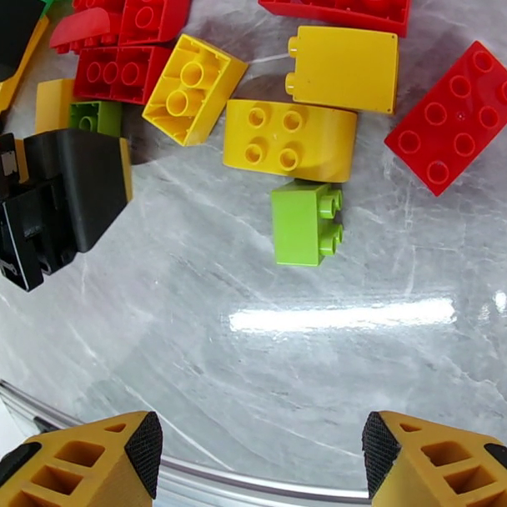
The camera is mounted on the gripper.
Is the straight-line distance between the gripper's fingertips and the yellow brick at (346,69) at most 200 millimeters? Yep
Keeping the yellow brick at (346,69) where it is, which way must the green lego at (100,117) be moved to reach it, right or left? right
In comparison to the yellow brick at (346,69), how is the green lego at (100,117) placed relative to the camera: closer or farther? farther
